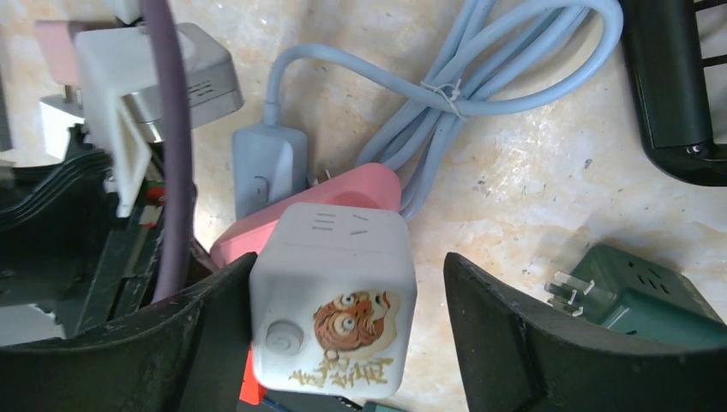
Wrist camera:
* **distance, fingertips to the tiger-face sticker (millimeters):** 37
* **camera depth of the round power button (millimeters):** 117
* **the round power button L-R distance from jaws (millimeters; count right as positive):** -21
